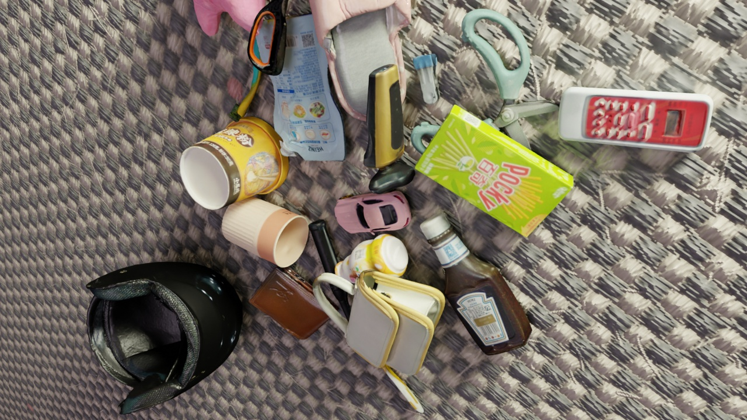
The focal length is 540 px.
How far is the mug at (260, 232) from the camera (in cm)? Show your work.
Opposite edges: (226, 210), (304, 248)
Physical span across the view: about 13.4 cm
Span in the image = sqrt((304 - 226)^2 + (248 - 210)^2) = 87 px
Depth = focal length * physical span / span in the image = 540 * 13.4 / 87 = 83.2 cm
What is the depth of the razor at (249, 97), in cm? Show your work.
Opposite edges: (259, 70), (234, 121)
Physical span across the view: about 7.8 cm
Span in the image = sqrt((259 - 234)^2 + (121 - 70)^2) = 57 px
Depth = focal length * physical span / span in the image = 540 * 7.8 / 57 = 73.9 cm
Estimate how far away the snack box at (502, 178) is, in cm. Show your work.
Opposite edges: (417, 126), (553, 209)
Physical span across the view: about 17.9 cm
Span in the image = sqrt((553 - 417)^2 + (209 - 126)^2) = 159 px
Depth = focal length * physical span / span in the image = 540 * 17.9 / 159 = 60.8 cm
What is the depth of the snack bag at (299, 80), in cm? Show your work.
Opposite edges: (287, 18), (323, 161)
Physical span across the view: about 19.3 cm
Span in the image = sqrt((323 - 287)^2 + (161 - 18)^2) = 147 px
Depth = focal length * physical span / span in the image = 540 * 19.3 / 147 = 70.9 cm
